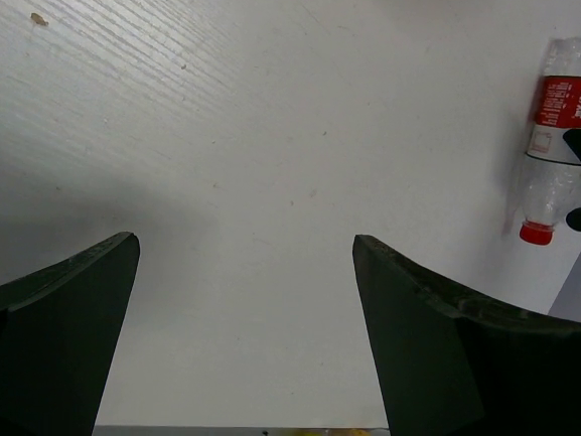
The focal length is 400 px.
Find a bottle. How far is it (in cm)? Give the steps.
Pixel: (553, 174)
Edges: (553, 232), (559, 41)
Size in the image = sqrt((559 - 553)**2 + (232 - 41)**2) = 191 px
True size ~ 21.4 cm
Depth = focal length * true size / size in the image = 400 * 21.4 / 191 = 44.8 cm
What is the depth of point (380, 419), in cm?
46.4
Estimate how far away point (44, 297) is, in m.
0.088
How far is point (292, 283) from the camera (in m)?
0.311
